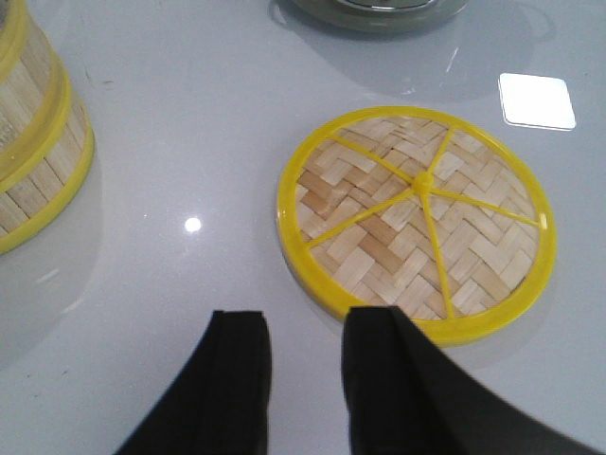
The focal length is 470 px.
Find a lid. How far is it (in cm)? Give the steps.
Location: (409, 210)
Opposite edges: (279, 184), (553, 259)
Apparent span = sqrt((553 - 279)^2 + (259 - 184)^2) = 284 px
Actual span: about 21.8 cm
Depth = focal length * actual span / apparent span = 470 * 21.8 / 284 = 36.1 cm
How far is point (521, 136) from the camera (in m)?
0.448
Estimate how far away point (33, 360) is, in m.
0.317
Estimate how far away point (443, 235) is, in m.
0.343
